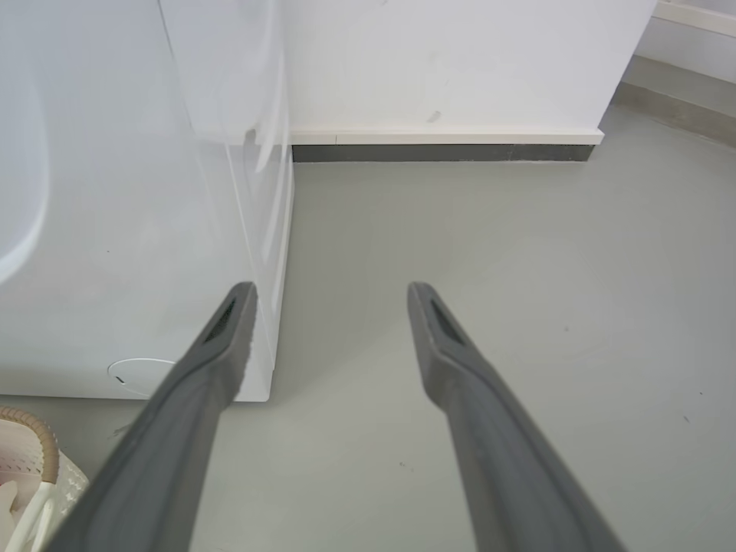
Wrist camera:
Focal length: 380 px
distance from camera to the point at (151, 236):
24.1 cm
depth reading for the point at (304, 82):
76.1 cm
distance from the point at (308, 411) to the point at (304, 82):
64.1 cm
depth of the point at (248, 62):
32.7 cm
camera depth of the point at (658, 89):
108.7 cm
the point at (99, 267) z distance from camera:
25.9 cm
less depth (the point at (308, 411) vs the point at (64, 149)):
the point at (64, 149)
